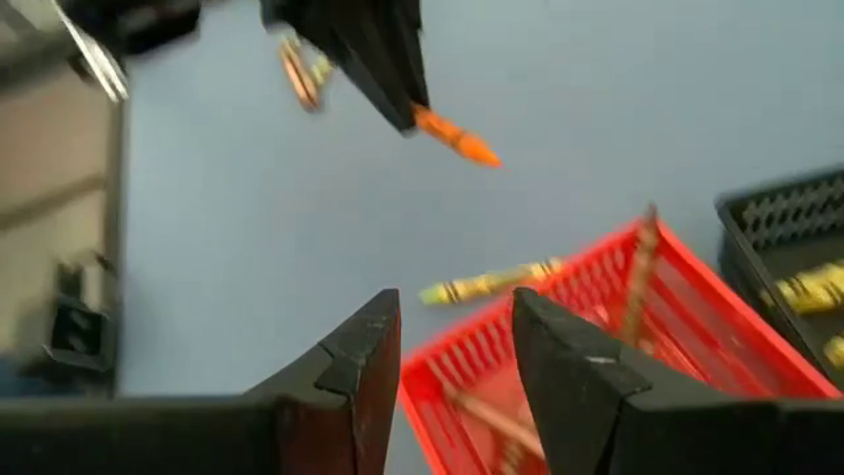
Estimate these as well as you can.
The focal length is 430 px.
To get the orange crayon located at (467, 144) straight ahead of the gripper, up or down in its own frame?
up
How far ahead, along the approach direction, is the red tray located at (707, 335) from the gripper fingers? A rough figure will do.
8 centimeters
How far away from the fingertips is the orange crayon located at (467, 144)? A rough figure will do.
8 centimeters
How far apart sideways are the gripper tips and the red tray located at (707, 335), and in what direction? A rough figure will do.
right 13 centimeters
